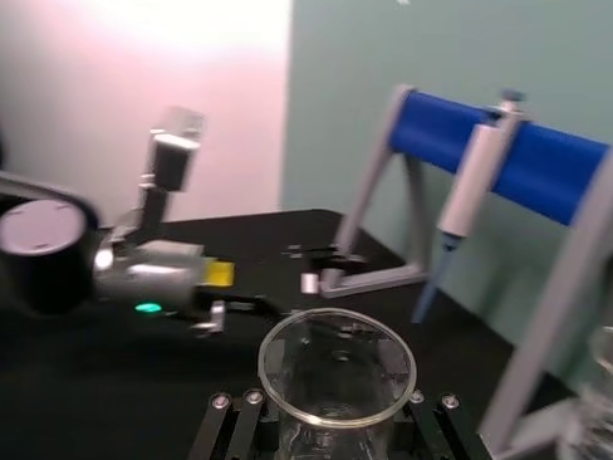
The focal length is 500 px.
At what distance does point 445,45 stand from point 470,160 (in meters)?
0.266

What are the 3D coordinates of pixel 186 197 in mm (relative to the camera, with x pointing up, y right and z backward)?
(74, -272, -1123)

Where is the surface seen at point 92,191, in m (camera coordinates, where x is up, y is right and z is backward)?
(0.081, -0.450, -1.036)

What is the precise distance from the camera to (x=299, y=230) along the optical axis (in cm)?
82.3

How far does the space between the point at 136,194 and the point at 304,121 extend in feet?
1.307

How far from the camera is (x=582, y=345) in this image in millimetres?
508

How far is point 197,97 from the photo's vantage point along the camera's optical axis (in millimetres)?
1037

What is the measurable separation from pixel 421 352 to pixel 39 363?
0.393 m

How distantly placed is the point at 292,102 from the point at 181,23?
0.283m

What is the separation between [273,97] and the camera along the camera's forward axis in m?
1.101

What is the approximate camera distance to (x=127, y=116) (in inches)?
39.30

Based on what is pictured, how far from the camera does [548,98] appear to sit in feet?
1.658

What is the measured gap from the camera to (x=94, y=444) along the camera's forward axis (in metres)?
0.407

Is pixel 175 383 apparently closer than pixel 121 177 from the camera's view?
Yes

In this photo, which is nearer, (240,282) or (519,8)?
(240,282)

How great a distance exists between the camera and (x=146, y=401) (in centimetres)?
45.4

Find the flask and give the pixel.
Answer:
(337, 367)

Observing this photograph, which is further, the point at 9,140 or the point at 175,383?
the point at 9,140
